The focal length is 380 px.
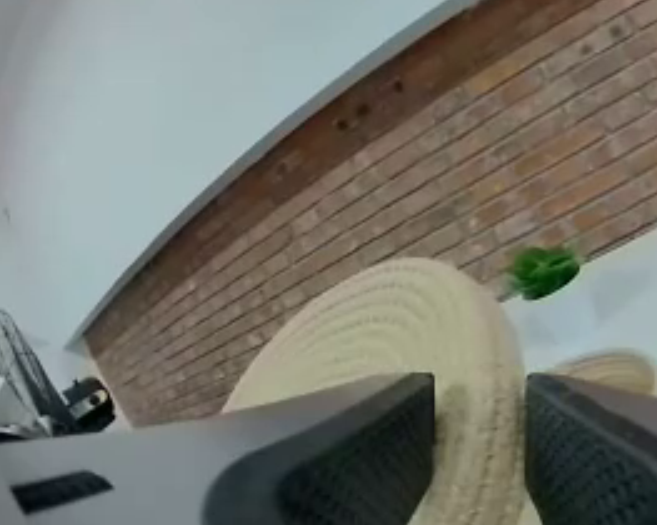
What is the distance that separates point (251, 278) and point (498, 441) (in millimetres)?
1354

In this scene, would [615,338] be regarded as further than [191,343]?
No

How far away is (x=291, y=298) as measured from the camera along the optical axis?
1.334 m

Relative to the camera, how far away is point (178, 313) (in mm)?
1763

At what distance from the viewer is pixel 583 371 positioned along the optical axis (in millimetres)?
323

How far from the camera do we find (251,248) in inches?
54.14

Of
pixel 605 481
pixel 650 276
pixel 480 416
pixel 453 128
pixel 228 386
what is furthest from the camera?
pixel 228 386

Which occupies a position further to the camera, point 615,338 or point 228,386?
point 228,386

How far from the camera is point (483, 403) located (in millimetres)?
108

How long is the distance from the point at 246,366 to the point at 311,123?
3.240ft

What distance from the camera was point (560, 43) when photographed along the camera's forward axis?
650mm

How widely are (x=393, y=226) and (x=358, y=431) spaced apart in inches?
38.38

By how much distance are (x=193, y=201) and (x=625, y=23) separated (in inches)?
52.06

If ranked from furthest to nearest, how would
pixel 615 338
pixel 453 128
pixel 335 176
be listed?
pixel 335 176, pixel 453 128, pixel 615 338

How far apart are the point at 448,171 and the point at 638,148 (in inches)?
18.69

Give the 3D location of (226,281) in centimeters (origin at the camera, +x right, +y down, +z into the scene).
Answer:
(-38.2, 7.2, 150.2)

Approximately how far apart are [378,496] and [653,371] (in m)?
0.289

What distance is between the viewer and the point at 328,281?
1.220m

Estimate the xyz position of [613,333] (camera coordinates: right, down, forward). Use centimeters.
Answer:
(40.1, 12.3, 44.8)

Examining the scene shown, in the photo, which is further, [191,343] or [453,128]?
[191,343]

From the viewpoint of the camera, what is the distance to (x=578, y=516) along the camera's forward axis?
73 millimetres

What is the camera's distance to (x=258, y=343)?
150.5 cm

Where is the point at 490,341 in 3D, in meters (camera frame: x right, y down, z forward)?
(0.050, 0.027, 0.113)
